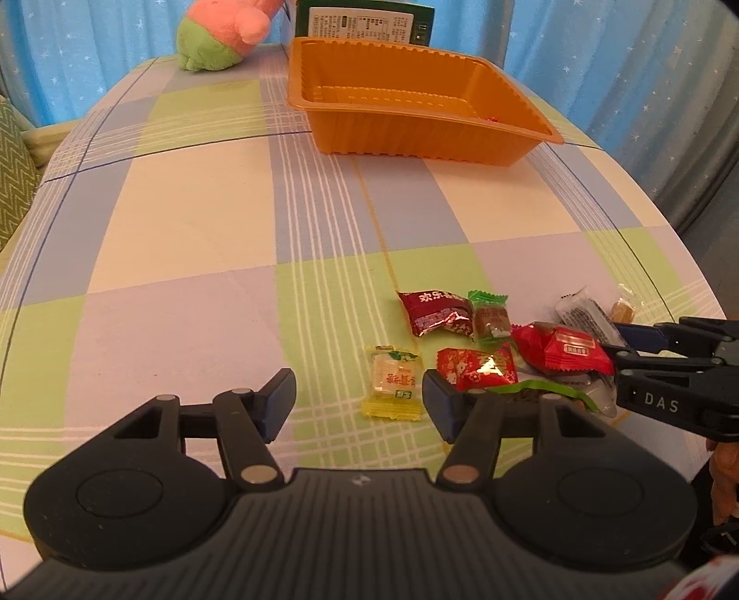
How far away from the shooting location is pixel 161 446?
62 millimetres

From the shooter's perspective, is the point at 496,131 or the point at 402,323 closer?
the point at 402,323

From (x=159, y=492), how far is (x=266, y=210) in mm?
231

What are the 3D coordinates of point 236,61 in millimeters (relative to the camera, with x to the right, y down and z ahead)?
(-193, -358, 423)

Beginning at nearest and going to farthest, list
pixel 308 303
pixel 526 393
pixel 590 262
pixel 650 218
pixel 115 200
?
pixel 526 393 → pixel 308 303 → pixel 115 200 → pixel 590 262 → pixel 650 218

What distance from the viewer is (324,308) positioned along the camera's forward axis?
0.690 feet

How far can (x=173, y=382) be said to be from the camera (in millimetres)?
169

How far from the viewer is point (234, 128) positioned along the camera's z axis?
1.056 ft

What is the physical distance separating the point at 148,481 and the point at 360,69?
45.9 centimetres

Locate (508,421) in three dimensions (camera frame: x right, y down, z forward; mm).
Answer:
(41, 36, 85)

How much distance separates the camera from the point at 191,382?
17.1cm

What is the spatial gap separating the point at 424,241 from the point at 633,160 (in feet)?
3.69

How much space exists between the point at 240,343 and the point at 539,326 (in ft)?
0.58

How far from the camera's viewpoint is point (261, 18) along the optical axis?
0.36 m

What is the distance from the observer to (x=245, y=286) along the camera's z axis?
21.2 centimetres

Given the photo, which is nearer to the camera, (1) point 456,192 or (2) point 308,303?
(2) point 308,303

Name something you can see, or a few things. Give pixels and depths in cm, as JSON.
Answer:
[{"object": "green-wrapped candy", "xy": [492, 318], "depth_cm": 20.4}, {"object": "red patterned packet", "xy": [475, 366], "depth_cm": 17.2}, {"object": "green box", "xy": [364, 20], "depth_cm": 37.3}, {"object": "orange tray", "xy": [415, 115], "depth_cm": 24.9}, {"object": "dark red packet", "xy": [437, 311], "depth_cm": 20.0}, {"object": "yellow candy", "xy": [393, 387], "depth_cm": 17.3}]

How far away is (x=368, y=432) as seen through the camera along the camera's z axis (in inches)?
6.67
